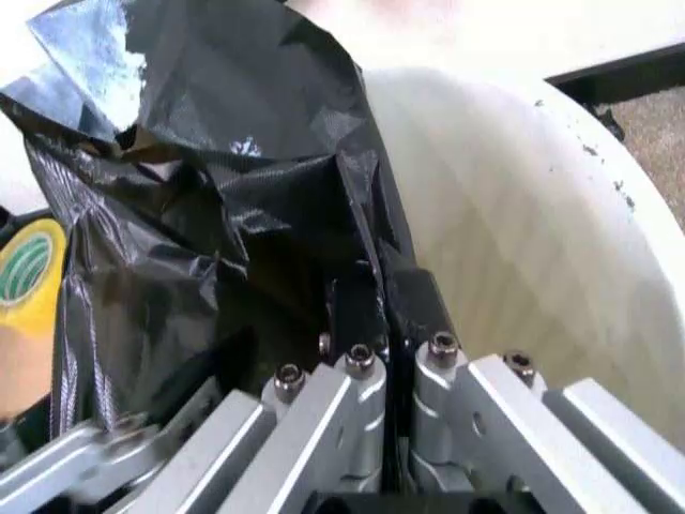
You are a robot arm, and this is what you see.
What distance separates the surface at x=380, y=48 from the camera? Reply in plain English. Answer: 41.9 centimetres, roughly.
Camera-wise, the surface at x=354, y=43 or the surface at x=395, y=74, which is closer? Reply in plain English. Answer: The surface at x=395, y=74 is nearer.
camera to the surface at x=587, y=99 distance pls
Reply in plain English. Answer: Somewhere near 47.4 centimetres.
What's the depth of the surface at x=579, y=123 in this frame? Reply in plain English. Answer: Estimated at 16.8 centimetres.
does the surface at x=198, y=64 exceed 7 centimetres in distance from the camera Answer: Yes.
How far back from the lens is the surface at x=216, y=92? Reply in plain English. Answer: That's 13.3 centimetres.
